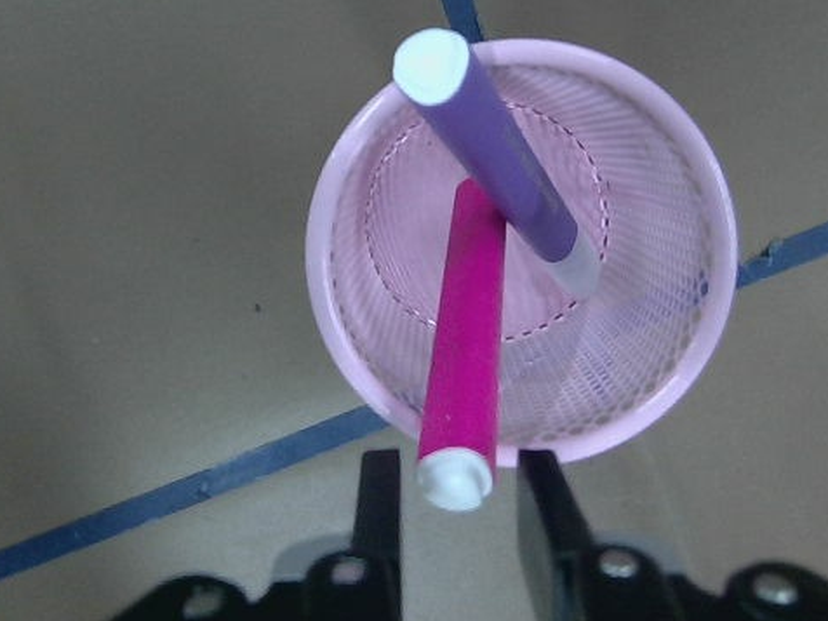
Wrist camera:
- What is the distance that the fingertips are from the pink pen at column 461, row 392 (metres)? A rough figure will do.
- 0.02m
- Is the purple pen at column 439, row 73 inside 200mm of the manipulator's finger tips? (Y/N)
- Y
